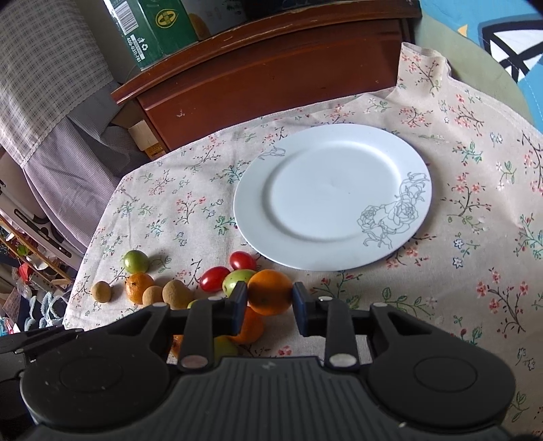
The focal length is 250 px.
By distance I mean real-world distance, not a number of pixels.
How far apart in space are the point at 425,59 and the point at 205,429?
36.7cm

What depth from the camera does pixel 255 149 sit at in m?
0.345

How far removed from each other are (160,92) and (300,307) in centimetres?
38.7

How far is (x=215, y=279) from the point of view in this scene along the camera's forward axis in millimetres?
217

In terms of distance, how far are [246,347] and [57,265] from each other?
933mm

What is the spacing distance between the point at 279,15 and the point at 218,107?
6.94 inches

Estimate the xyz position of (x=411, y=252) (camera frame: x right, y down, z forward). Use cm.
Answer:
(11.6, 1.9, 17.9)

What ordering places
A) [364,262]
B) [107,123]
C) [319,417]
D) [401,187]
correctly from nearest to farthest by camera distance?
[319,417] < [364,262] < [401,187] < [107,123]

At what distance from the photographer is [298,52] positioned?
29.0 centimetres

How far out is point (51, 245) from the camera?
637 mm

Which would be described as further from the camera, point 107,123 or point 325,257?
point 107,123

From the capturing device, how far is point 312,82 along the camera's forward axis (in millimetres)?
328

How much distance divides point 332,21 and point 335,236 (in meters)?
0.277

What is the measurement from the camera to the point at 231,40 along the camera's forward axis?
26.5 cm

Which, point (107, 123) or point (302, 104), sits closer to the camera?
point (302, 104)

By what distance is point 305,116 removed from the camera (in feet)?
1.179

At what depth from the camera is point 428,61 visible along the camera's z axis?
214 millimetres

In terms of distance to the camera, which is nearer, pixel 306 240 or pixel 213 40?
pixel 306 240

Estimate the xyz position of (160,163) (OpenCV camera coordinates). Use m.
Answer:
(-0.196, -0.118, 0.422)

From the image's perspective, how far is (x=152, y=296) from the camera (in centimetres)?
21.2

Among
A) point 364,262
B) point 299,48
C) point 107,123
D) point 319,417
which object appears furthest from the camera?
point 107,123

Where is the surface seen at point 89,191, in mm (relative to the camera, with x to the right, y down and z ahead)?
(-465, -96, 536)
